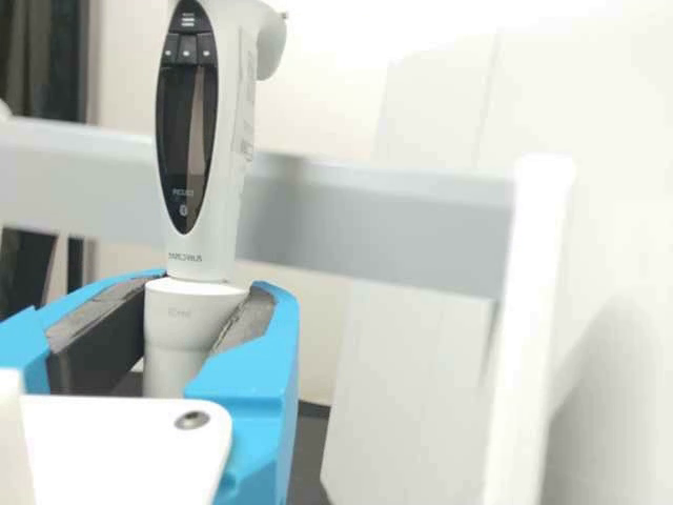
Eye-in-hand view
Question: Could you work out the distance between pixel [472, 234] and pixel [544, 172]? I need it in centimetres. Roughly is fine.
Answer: 4 centimeters

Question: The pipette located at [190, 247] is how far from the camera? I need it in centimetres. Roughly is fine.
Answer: 12 centimeters

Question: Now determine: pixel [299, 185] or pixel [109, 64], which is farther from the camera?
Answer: pixel [109, 64]

